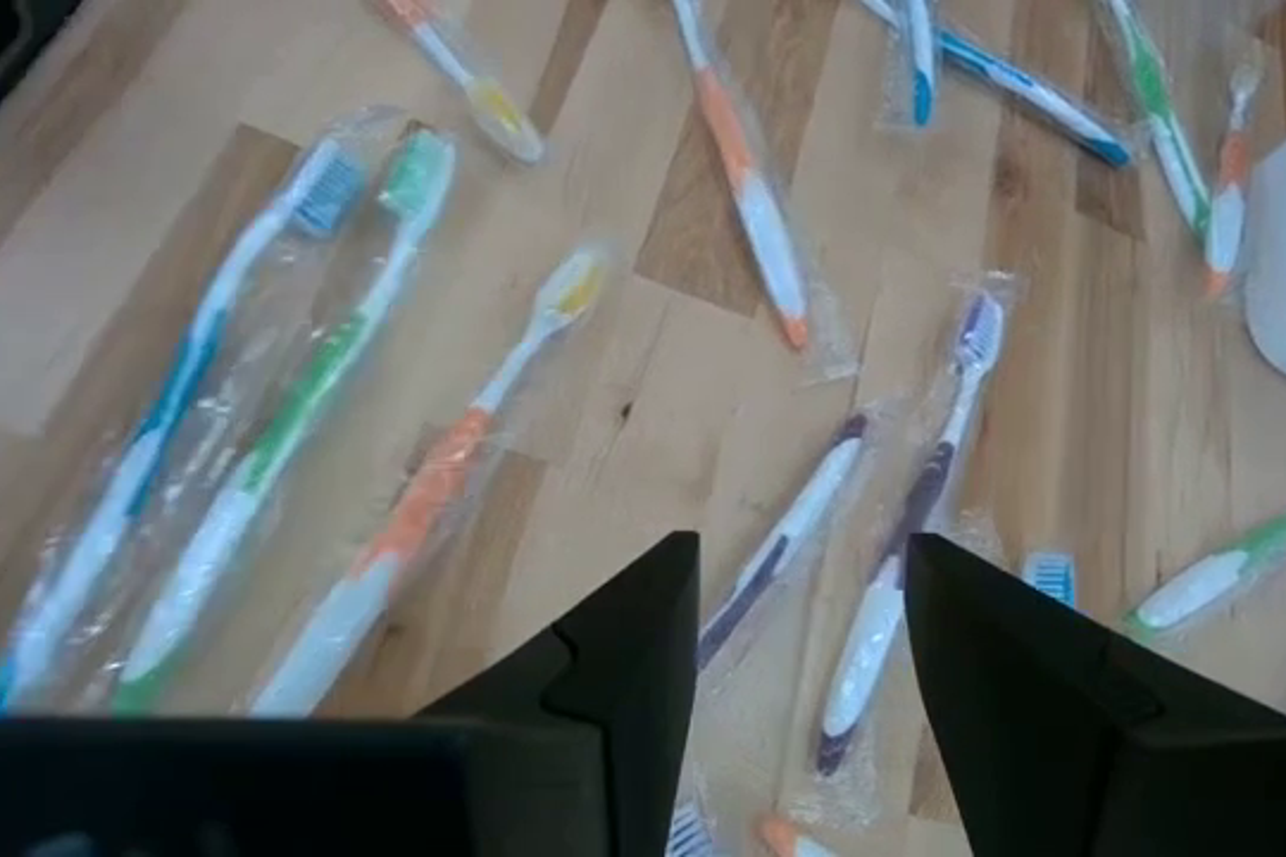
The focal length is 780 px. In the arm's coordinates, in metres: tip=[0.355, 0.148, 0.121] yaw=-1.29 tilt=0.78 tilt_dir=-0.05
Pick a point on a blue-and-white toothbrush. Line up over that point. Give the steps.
Blue-and-white toothbrush: at (327, 186)
Going straight down, the gripper lands at: (629, 649)
Offset right in the image ≈ -0.102 m
Offset up in the image ≈ 0.133 m
Image right, in the arm's axes = (cos(yaw), sin(yaw)) = (cos(-1.29), sin(-1.29)) = (0.277, -0.961)
Image up, in the arm's axes = (-sin(yaw), cos(yaw)) = (0.961, 0.277)
Move = offset right * image right + offset up * image up = -0.102 * (0.277, -0.961) + 0.133 * (0.961, 0.277) = (0.100, 0.135) m
Goal = tip + move = (0.355, 0.148) + (0.100, 0.135) = (0.455, 0.283) m
Distance to move = sqrt(0.100^2 + 0.135^2) = 0.168 m
Lined up before the move (within 0.02 m)? 0.168 >= 0.02, so no
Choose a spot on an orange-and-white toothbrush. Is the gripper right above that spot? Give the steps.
Orange-and-white toothbrush: at (1225, 222)
Going straight down, the gripper lands at: (629, 649)
Offset right in the image ≈ 0.267 m
Offset up in the image ≈ 0.199 m
Image right, in the arm's axes = (cos(yaw), sin(yaw)) = (cos(-1.29), sin(-1.29)) = (0.277, -0.961)
Image up, in the arm's axes = (-sin(yaw), cos(yaw)) = (0.961, 0.277)
Move = offset right * image right + offset up * image up = 0.267 * (0.277, -0.961) + 0.199 * (0.961, 0.277) = (0.265, -0.201) m
Goal = tip + move = (0.355, 0.148) + (0.265, -0.201) = (0.620, -0.053) m
Distance to move = sqrt(0.265^2 + (-0.201)^2) = 0.333 m
Lined up (within 0.02 m)? 0.333 >= 0.02, so no
